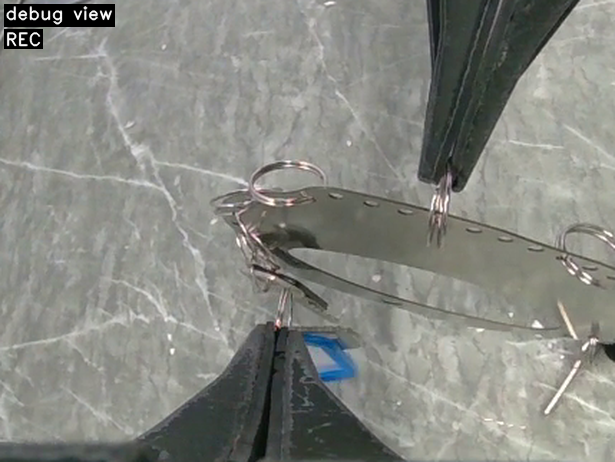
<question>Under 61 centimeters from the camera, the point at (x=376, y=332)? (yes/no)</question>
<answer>Yes</answer>
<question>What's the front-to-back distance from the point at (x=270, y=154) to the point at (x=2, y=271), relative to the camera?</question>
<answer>About 6.9 centimeters</answer>
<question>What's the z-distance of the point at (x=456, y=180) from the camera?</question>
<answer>About 15.6 centimeters</answer>
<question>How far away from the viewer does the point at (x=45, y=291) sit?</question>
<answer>About 47.7 centimeters</answer>
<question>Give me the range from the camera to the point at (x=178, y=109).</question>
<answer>About 49.9 centimeters</answer>
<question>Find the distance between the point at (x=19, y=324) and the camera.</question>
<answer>About 47.4 centimeters</answer>
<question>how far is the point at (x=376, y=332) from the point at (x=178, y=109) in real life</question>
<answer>About 25.5 centimeters</answer>
